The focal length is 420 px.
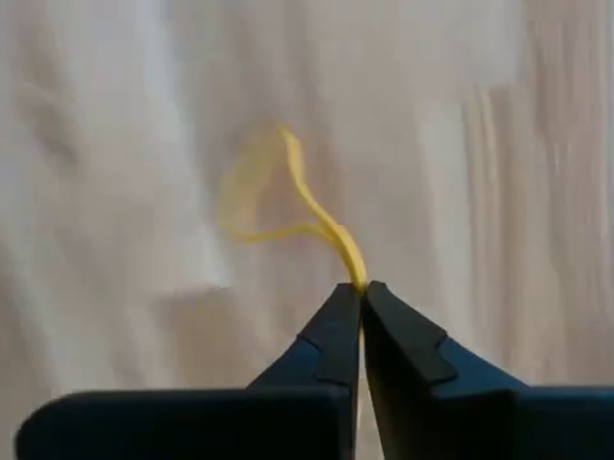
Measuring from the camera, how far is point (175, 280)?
0.172 metres

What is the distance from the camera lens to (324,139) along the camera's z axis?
0.520 feet

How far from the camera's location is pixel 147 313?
176mm

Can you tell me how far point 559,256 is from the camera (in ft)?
0.545

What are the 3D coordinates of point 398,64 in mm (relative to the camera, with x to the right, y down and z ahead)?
(34, -61, 152)

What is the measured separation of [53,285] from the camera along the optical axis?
0.571 feet

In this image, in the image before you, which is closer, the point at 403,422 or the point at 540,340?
the point at 403,422

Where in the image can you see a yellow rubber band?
(291, 203)

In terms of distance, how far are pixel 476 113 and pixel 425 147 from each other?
23 mm

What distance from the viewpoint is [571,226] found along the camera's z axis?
0.536ft

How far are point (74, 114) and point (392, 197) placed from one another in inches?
4.90

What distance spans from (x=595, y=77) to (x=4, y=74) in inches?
8.65

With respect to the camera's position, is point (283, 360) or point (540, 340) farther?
point (540, 340)

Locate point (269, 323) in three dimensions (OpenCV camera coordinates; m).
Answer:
(-0.016, 0.039, 0.176)

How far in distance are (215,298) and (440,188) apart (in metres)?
0.101

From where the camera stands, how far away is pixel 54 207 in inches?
6.56

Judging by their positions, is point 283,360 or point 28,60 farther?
point 28,60

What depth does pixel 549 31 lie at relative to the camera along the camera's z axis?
0.148 meters
